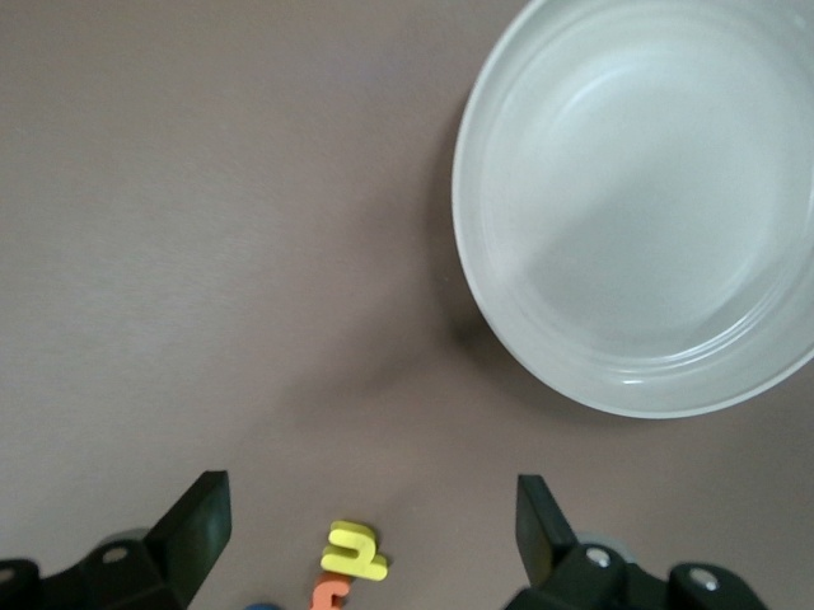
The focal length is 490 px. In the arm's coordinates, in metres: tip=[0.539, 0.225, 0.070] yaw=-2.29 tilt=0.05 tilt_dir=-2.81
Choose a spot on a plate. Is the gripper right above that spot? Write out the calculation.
Plate: at (634, 151)
Where the gripper would land: (379, 409)
Gap right in the image ~ 0.117 m
Gap up in the image ~ 0.120 m
Image right, in the arm's axes = (cos(yaw), sin(yaw)) = (cos(-2.29), sin(-2.29)) = (-0.659, -0.752)
Image up, in the arm's axes = (-sin(yaw), cos(yaw)) = (0.752, -0.659)
Move = gap right * image right + gap up * image up = 0.117 * (-0.659, -0.752) + 0.120 * (0.752, -0.659) = (0.013, -0.167) m
Target = tip + move = (0.539, 0.225) + (0.013, -0.167) = (0.552, 0.058) m
Distance to move = sqrt(0.013**2 + (-0.167)**2) = 0.168 m
Lined up (within 0.02 m)? 0.168 >= 0.02, so no
